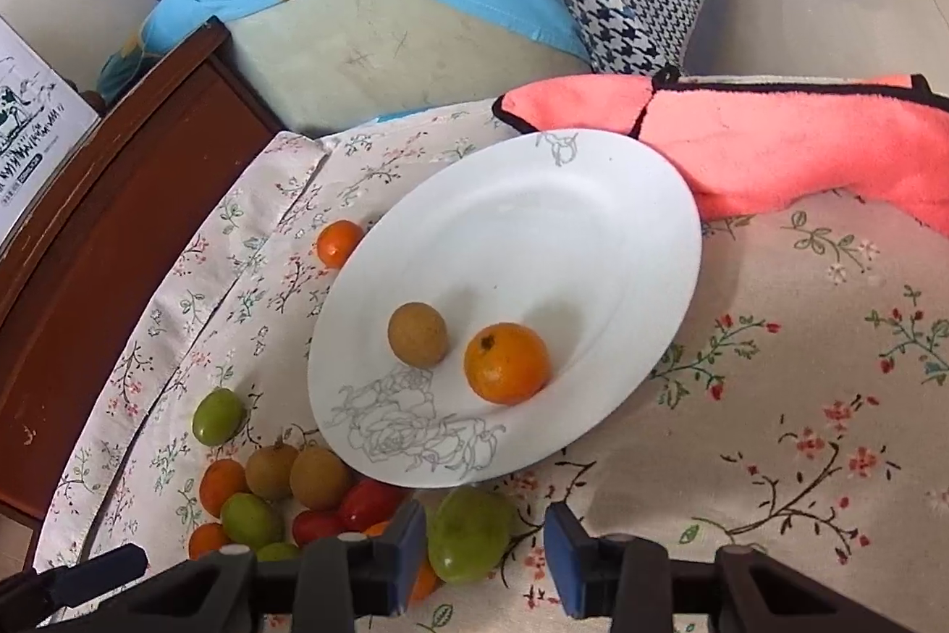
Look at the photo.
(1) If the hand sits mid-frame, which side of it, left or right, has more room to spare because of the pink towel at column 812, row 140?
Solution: Left.
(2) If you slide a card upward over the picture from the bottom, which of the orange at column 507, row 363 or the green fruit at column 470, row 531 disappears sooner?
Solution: The green fruit.
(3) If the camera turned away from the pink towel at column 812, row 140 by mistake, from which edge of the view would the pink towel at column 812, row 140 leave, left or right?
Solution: Right.
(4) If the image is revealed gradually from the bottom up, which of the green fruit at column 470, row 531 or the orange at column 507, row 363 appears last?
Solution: The orange.
